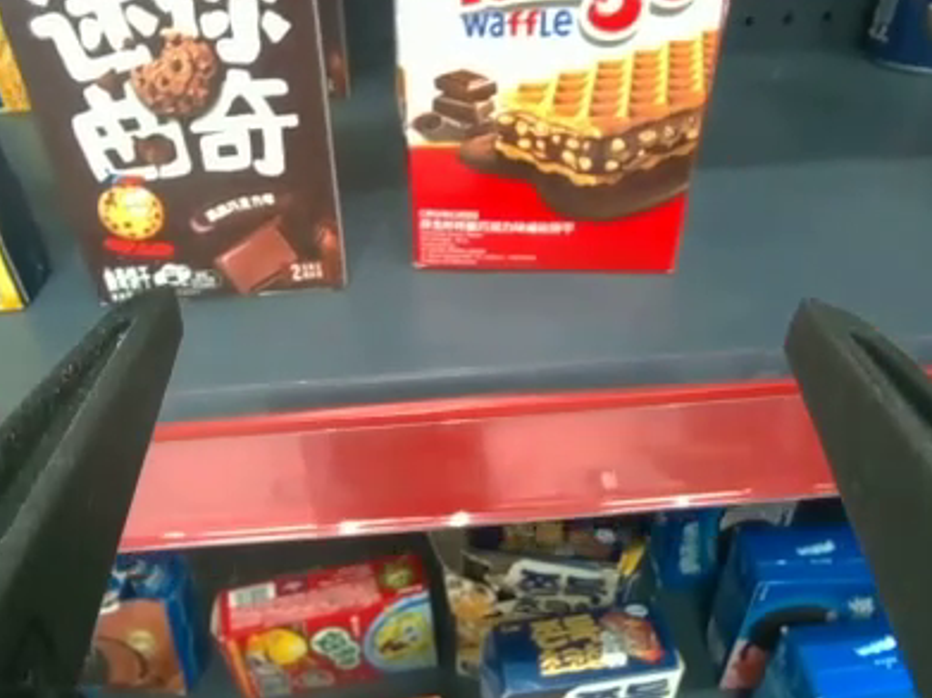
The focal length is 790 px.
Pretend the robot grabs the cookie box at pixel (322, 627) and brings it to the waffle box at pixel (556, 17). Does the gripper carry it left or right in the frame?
Right.

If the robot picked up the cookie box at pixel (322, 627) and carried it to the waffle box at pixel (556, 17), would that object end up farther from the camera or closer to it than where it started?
Closer.

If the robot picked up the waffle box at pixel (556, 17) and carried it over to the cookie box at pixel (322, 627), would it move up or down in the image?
Down.

